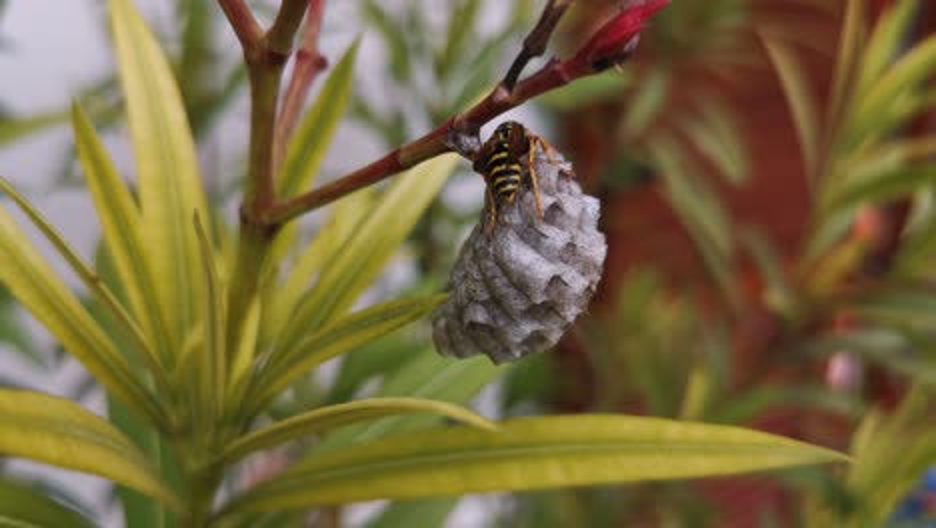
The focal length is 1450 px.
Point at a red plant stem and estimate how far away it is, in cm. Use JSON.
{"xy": [431, 141], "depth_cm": 20.9}
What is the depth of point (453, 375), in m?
0.271
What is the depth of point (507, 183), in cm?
22.8
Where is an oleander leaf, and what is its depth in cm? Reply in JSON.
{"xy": [529, 463], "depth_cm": 22.1}
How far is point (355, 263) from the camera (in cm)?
27.4
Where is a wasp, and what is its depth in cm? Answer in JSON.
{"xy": [509, 169], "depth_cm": 22.9}
